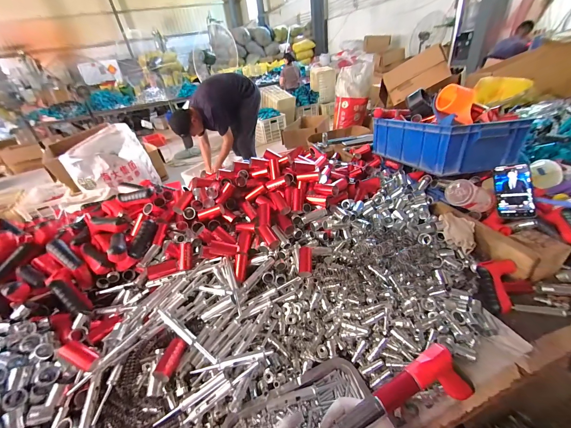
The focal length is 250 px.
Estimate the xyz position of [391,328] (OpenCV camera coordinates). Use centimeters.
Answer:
(21.0, 22.7, 49.6)

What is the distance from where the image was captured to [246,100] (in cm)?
202.9

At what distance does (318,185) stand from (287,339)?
370 millimetres

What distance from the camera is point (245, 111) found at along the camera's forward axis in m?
2.064

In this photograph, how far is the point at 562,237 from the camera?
0.565 meters

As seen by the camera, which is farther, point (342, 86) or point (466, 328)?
point (342, 86)

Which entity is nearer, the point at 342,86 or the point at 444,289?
the point at 444,289

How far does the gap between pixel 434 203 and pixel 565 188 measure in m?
0.329

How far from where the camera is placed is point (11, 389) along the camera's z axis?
0.420m

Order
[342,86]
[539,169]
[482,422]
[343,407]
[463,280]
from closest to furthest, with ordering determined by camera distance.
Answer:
[343,407] → [463,280] → [539,169] → [482,422] → [342,86]

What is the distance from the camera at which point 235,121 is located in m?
2.057

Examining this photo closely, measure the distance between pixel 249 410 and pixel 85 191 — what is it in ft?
4.563

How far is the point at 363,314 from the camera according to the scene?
0.516m

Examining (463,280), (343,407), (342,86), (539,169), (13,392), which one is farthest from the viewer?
(342,86)

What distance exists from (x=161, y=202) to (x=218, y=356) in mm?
456

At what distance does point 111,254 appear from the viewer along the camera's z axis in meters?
0.539

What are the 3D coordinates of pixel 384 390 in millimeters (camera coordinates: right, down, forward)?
(147, 260, 369)

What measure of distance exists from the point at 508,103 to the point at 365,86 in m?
1.373

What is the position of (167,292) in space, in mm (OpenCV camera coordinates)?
(-257, 171, 543)

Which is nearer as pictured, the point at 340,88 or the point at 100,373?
the point at 100,373

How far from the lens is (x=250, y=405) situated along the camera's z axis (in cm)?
44.1

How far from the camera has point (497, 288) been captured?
0.554m

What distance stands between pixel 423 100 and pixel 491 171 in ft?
0.973
